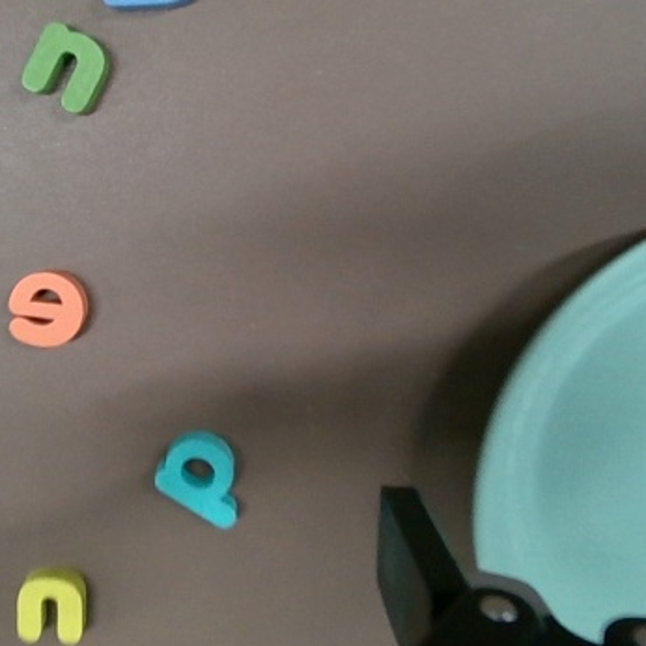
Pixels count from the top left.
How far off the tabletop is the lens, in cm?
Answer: around 24.4 cm
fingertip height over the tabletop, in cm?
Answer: around 8.8 cm
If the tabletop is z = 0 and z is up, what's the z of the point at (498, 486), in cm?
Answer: around 2.2 cm
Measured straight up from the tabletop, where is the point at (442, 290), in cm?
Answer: around 0.0 cm
